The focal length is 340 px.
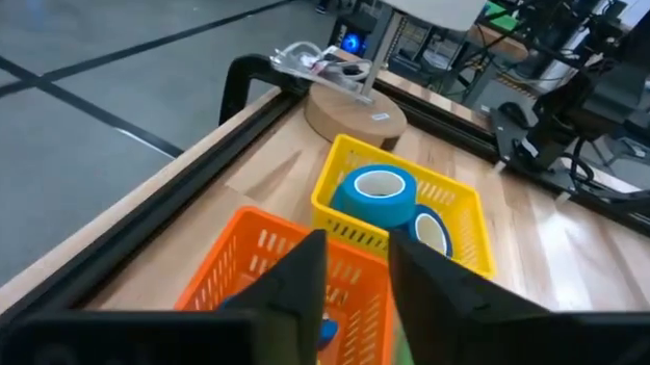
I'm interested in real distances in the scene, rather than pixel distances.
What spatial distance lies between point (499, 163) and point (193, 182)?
0.437m

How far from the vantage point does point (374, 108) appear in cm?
46.0

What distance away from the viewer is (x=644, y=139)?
2.259 m

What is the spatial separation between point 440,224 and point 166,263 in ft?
0.757

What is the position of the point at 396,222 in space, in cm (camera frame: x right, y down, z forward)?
(5.8, 3.2, 27.3)

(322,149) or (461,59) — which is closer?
(322,149)

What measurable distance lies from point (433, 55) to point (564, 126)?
108.84 inches

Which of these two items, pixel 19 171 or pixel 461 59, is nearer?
pixel 19 171

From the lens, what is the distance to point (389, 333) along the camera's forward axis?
0.624 ft

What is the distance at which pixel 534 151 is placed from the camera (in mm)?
506

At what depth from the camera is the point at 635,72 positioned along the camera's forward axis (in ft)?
1.349

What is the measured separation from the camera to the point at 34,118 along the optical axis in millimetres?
1384

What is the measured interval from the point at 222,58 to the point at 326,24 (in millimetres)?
1716

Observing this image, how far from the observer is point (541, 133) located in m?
0.495

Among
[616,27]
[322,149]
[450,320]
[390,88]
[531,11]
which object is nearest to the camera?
[450,320]

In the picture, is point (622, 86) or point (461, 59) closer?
point (622, 86)

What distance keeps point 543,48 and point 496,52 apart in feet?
0.773

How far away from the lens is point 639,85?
1.355ft

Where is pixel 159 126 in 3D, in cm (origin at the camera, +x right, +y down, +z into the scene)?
(-77.4, -26.3, 158.1)

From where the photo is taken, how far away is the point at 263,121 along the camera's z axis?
1.277 feet

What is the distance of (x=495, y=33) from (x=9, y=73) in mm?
2224

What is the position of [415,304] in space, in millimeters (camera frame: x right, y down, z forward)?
(22, 30, 81)

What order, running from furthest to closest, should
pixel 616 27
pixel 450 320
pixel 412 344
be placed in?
pixel 616 27, pixel 412 344, pixel 450 320
